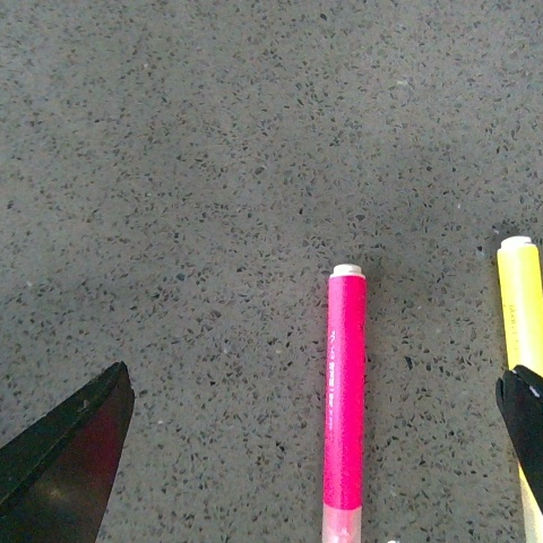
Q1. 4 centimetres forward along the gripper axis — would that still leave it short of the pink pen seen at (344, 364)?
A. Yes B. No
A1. A

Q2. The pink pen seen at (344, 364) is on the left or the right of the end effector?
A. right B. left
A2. A

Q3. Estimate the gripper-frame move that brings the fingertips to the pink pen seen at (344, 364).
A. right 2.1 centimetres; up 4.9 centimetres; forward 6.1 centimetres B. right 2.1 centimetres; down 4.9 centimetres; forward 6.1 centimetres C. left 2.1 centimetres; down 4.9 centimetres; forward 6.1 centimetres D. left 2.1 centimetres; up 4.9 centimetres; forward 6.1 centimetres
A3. B

